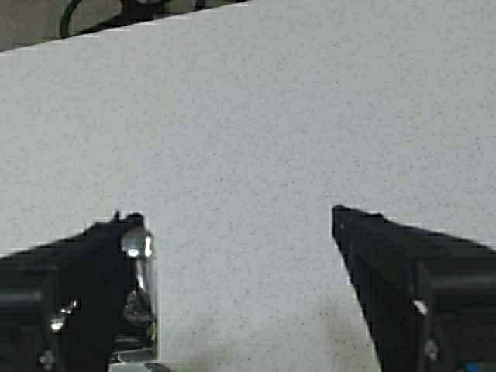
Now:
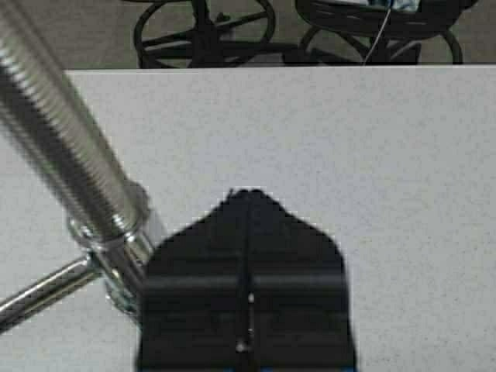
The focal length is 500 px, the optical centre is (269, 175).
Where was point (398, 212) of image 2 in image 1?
[296, 156]
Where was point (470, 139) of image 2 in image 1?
[366, 61]
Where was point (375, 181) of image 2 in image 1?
[267, 129]
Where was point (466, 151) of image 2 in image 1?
[362, 75]
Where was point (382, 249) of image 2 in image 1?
[283, 200]
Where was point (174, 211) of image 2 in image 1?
[46, 210]
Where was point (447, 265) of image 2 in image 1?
[356, 202]
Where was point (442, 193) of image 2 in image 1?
[342, 125]
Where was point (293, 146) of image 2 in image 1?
[174, 110]
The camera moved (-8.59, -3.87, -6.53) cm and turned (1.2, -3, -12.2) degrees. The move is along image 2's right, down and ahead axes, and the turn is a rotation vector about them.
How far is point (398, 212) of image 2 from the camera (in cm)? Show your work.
In image 1: (296, 156)
Lens distortion: small
Without the rotation = (296, 156) rotated by (-1.2, 3, 12.2) degrees = (324, 175)
Shift in x = 324 - 398 = -74 px
Pixels from centre = 324 - 269 = 55 px
Depth = (focal length * move right - pixels from centre * move ahead) / shift = (500 * (-8.59) - 55 * (-6.53)) / (-74) = (-4295 - (-359.15)) / (-74) = -3935.85 / (-74) = 53.2 cm
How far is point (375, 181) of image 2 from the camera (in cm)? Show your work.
In image 1: (267, 129)
Lens distortion: small
Without the rotation = (267, 129) rotated by (-1.2, 3, 12.2) degrees = (302, 143)
Shift in x = 302 - 375 = -73 px
Pixels from centre = 302 - 269 = 33 px
Depth = (focal length * move right - pixels from centre * move ahead) / shift = (500 * (-8.59) - 33 * (-6.53)) / (-73) = (-4295 - (-215.49)) / (-73) = -4079.51 / (-73) = 55.9 cm
